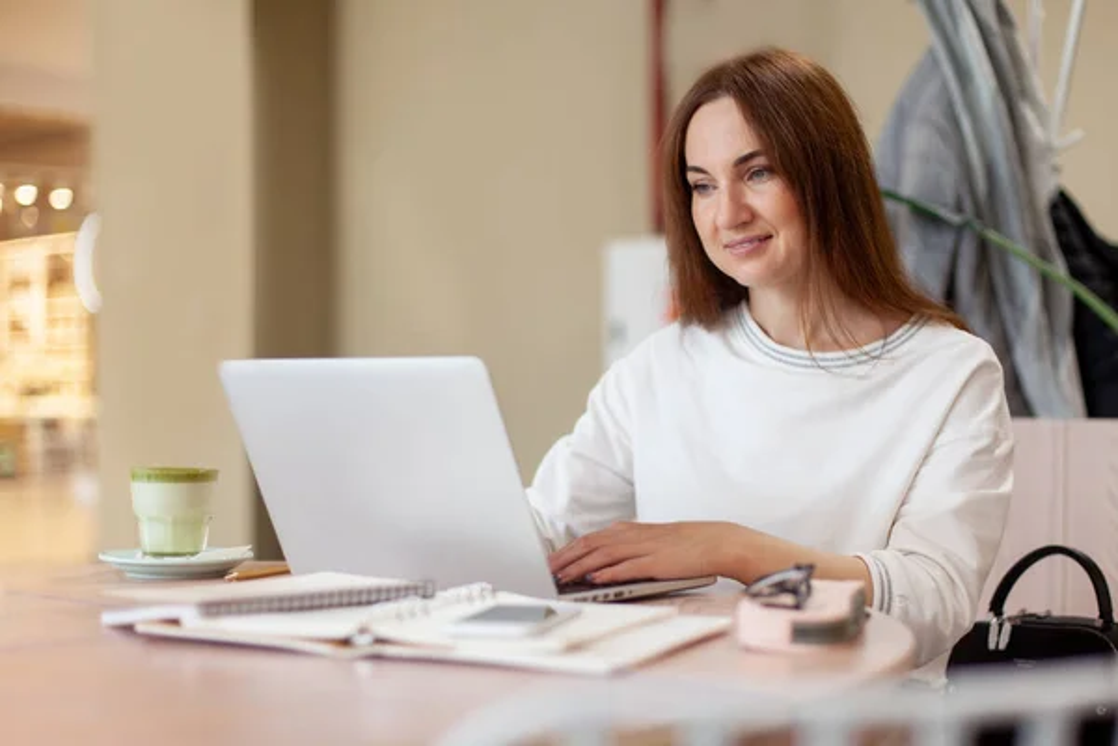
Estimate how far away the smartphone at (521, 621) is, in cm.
208.1
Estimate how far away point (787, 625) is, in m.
2.060
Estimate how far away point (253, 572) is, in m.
2.594
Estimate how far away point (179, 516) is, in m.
2.555
